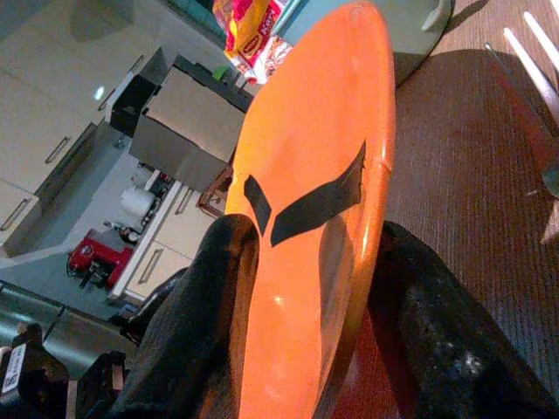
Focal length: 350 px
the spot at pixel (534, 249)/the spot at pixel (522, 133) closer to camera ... the spot at pixel (534, 249)
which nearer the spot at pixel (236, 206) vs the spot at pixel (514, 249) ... the spot at pixel (514, 249)
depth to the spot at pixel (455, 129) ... 15.4cm
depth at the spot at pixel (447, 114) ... 16.3cm
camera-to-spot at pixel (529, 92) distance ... 12.7cm
